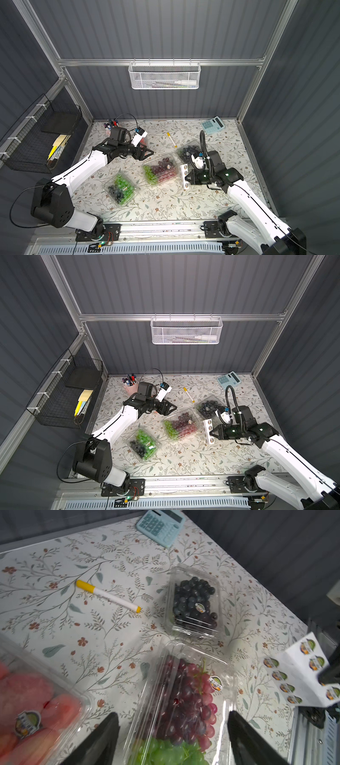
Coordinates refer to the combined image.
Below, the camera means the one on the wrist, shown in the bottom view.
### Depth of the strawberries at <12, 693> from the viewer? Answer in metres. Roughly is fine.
approximately 0.17 metres

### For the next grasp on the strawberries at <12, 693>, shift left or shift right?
left

